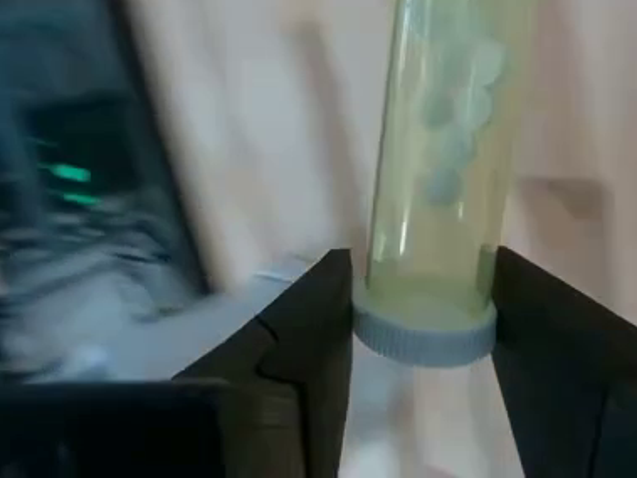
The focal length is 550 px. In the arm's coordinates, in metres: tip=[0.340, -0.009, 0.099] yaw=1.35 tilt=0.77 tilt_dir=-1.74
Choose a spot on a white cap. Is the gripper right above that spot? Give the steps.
White cap: pixel (424, 334)
Where the gripper would land: (623, 147)
Gap right in the image ≈ 0.018 m, after correcting for the viewing angle (in raw pixels, the point is left of the landing spot)
Gap up in the image ≈ 0.006 m, after correcting for the viewing angle (in raw pixels, the point is below the landing spot)
Image right, in the arm's axes = (cos(yaw), sin(yaw)) = (cos(1.35), sin(1.35)) = (0.219, 0.976)
Image up, in the arm's axes = (-sin(yaw), cos(yaw)) = (-0.976, 0.219)
Move = gap right · image right + gap up · image up = 0.018 · (0.219, 0.976) + 0.006 · (-0.976, 0.219) = (-0.002, 0.019) m
Goal = tip + move = (0.340, -0.009) + (-0.002, 0.019) = (0.338, 0.010) m
Distance to move = √((-0.002)² + 0.019²) = 0.019 m
Lined up (within 0.02 m)? 0.019 < 0.02, so yes
